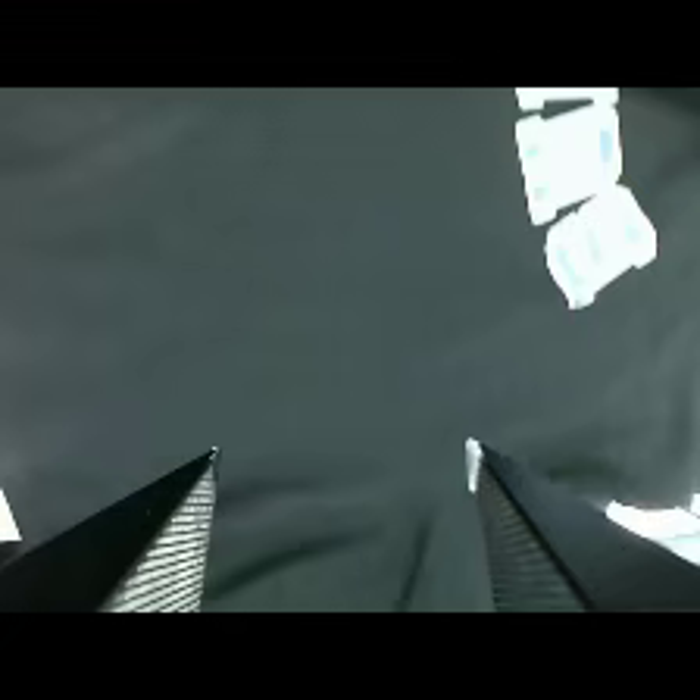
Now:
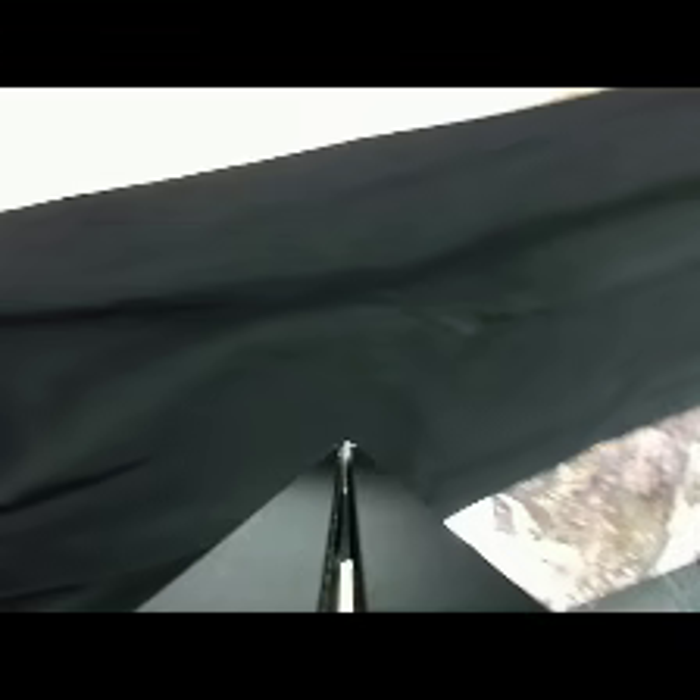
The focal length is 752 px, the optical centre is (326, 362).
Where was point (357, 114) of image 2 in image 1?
out of view
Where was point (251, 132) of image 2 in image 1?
out of view
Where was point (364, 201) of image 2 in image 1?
out of view
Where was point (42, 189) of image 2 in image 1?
out of view
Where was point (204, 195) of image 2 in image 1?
out of view
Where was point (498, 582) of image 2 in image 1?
on the gripper
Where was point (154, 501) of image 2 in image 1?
on the gripper
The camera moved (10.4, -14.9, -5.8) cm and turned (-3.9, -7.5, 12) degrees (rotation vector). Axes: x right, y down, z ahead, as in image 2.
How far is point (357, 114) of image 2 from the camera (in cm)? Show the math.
Same point in image 1: out of view, so can't triangulate
Estimated depth ≈ 28.6 cm
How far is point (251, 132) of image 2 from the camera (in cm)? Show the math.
Same point in image 1: out of view, so can't triangulate
Estimated depth ≈ 27.5 cm
